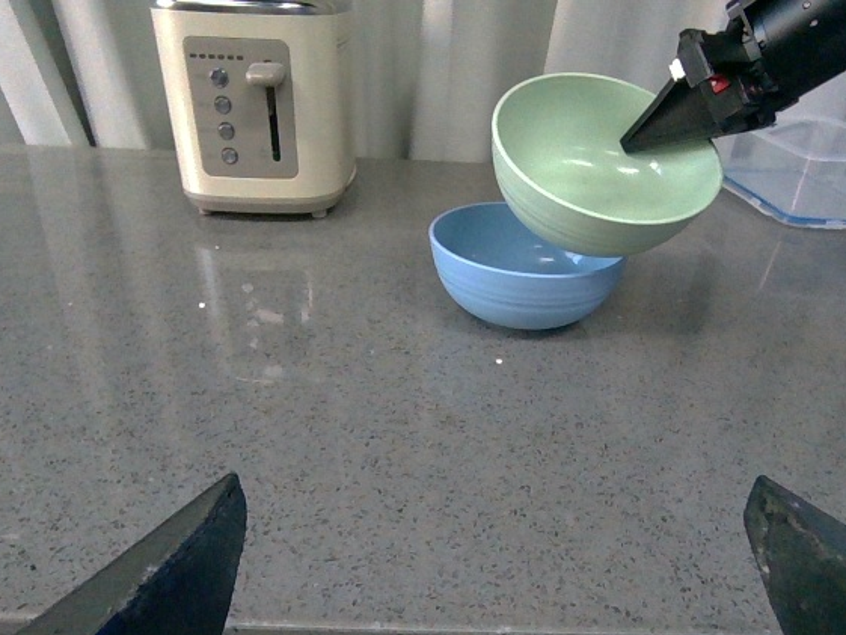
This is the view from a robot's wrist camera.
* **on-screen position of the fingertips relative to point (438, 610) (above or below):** Above.
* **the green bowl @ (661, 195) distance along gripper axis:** 32.6 cm.
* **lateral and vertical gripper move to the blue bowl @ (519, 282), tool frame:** Right by 4.2 cm / down by 6.3 cm.
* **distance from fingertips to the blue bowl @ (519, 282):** 26.7 cm.
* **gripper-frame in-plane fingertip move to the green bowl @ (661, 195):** Right by 14.3 cm / down by 2.9 cm.
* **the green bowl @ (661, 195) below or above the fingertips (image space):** Above.
